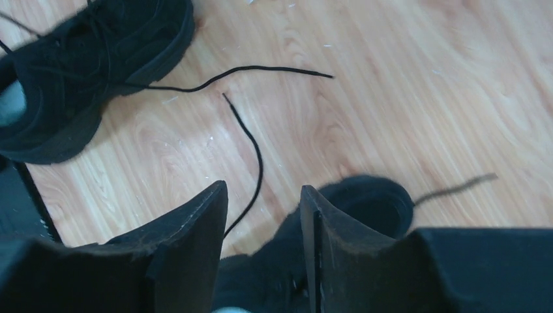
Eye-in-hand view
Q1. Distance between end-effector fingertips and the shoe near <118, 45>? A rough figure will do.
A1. around 9 inches

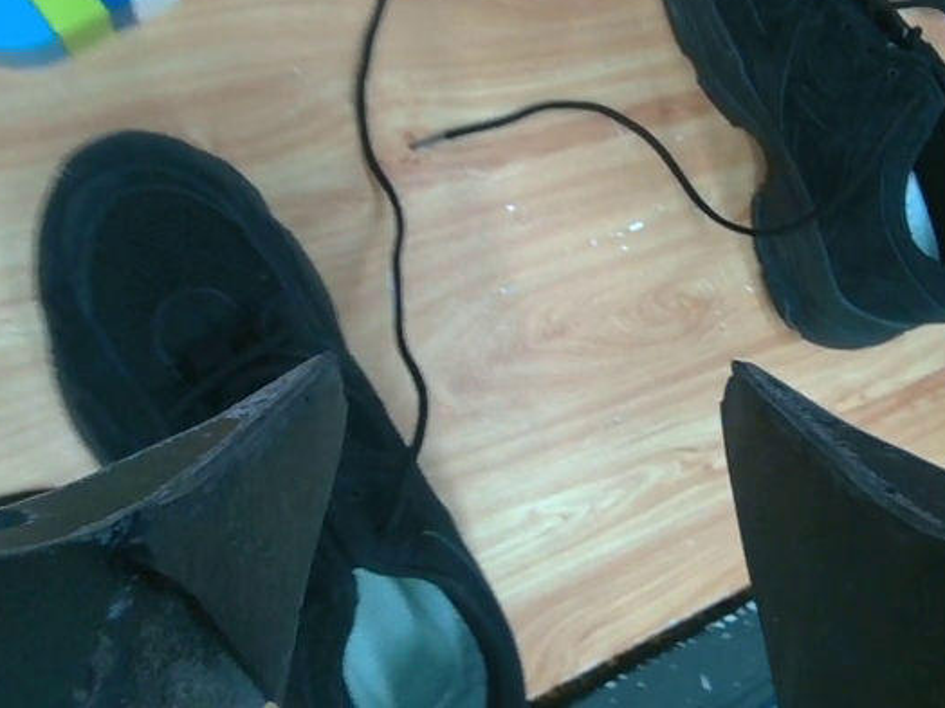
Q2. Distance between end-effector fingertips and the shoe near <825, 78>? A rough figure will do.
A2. around 11 inches

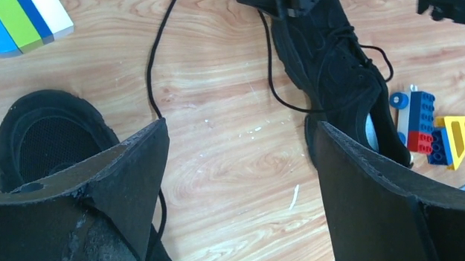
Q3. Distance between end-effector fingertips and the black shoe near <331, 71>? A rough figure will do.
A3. around 10 inches

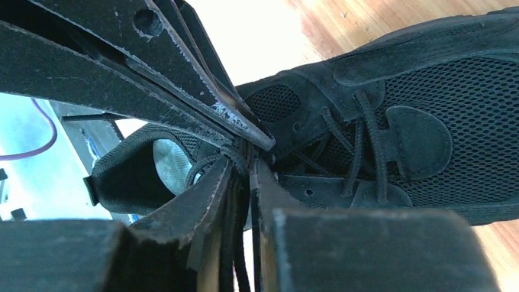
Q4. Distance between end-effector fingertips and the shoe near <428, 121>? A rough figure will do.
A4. around 3 inches

